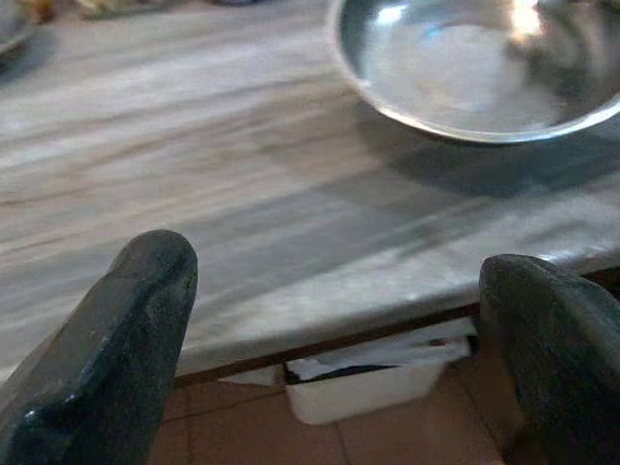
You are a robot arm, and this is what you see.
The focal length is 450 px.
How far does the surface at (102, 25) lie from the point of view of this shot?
401 millimeters.
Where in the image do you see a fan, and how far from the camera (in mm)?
Not in this picture.
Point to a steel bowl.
(479, 61)
